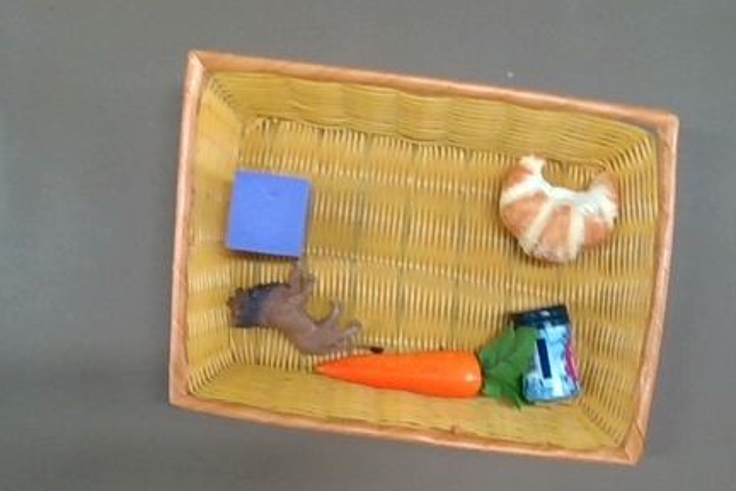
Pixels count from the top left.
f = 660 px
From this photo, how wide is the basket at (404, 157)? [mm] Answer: That'd be about 393 mm.
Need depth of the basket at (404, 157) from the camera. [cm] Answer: Maybe 58.3 cm.
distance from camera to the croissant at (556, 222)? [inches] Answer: It's roughly 21.2 in from the lens.
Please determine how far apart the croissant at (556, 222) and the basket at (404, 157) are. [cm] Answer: I'd say 14.6 cm.
